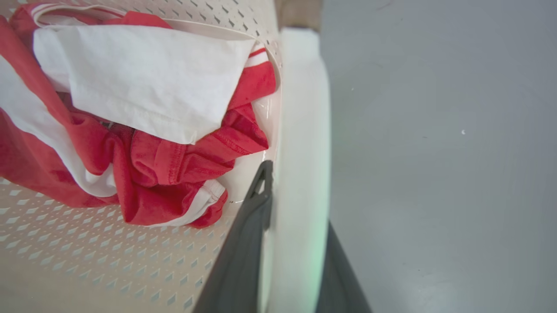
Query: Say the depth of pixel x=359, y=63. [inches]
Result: Around 7.2 inches.
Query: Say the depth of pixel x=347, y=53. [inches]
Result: Around 7.2 inches.
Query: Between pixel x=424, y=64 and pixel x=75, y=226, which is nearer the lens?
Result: Pixel x=424, y=64.
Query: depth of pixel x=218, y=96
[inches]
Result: Around 7.1 inches.
